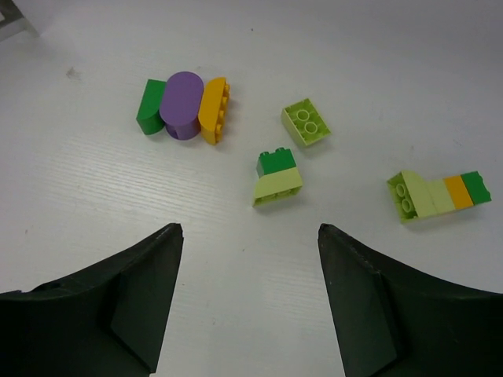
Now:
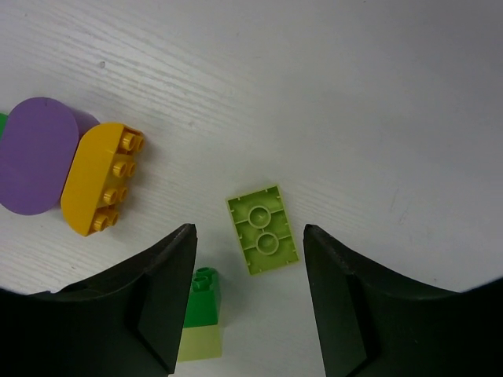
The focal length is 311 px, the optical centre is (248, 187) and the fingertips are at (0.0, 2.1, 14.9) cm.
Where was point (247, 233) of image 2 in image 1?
[298, 123]
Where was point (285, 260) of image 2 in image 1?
[322, 133]
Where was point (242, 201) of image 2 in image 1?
[292, 108]
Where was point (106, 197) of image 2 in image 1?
[221, 113]
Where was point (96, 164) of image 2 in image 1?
[214, 96]
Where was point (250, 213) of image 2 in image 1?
[297, 113]
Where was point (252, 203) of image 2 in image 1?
[298, 108]
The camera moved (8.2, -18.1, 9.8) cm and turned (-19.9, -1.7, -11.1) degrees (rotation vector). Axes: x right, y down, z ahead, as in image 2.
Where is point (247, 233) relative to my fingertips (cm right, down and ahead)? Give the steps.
In image 1: (298, 123)
Lens distortion: small
Corrected for the turn = (298, 123) rotated by (19.9, 1.7, 11.1) degrees = (340, 11)
Shift in y = 11 − 233 = -222 px
Pixels from centre = 11 − 187 = -176 px
Depth = (focal length × move down − pixels from centre × move ahead) / shift = (311 × (-18.1) − (-176) × 9.8) / (-222) = (-5629.1 − (-1724.8)) / (-222) = -3904.3 / (-222) = 17.6 cm
Right of the camera = (x − centre x) × depth / focal length = (247 − 248) × 17.6 / 311 = -0.1 cm
Down from the camera = (y − centre y) × depth / focal length = (233 − 187) × 17.6 / 311 = 2.6 cm
Offset = (right, down, depth) − fingertips = (-0.1, 2.6, 17.6) − (0.0, 2.1, 14.9) = (-0.1, 0.5, 2.7) cm
Between the fingers? no
